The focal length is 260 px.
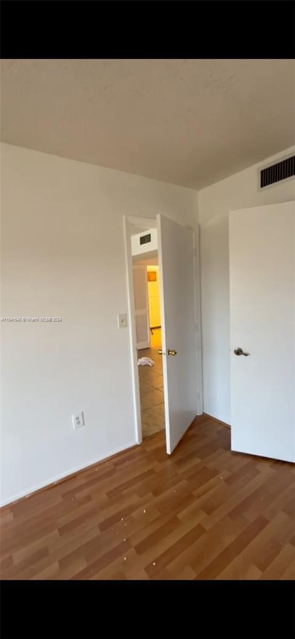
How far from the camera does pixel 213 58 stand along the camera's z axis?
1023 mm

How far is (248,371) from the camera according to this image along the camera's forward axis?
6.77ft

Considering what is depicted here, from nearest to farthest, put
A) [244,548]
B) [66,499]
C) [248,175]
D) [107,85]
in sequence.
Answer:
[107,85]
[244,548]
[66,499]
[248,175]

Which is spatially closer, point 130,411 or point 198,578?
point 198,578

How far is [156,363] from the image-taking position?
190 inches

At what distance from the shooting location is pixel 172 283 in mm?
2117

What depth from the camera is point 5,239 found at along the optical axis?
5.30ft

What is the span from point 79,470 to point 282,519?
1.43m

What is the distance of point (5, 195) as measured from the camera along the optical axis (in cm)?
159

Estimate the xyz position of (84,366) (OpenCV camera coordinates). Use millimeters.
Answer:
(-487, 364, 1996)

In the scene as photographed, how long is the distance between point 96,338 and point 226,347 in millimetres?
1230

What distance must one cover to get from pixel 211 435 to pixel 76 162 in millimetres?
2541

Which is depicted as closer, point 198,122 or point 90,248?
point 198,122

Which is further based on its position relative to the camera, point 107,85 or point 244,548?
point 244,548

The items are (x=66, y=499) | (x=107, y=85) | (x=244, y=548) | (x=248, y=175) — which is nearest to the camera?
(x=107, y=85)

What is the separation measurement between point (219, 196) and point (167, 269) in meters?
0.99

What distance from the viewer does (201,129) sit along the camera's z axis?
1.52 m

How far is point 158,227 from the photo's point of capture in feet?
6.13

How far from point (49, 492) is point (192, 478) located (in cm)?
104

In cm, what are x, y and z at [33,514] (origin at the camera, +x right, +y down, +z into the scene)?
(-74, 126, 167)

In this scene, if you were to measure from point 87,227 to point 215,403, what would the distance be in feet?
6.80

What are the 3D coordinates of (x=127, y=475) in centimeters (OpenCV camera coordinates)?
(-15, 119, 196)

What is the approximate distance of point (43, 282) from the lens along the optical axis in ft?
5.82
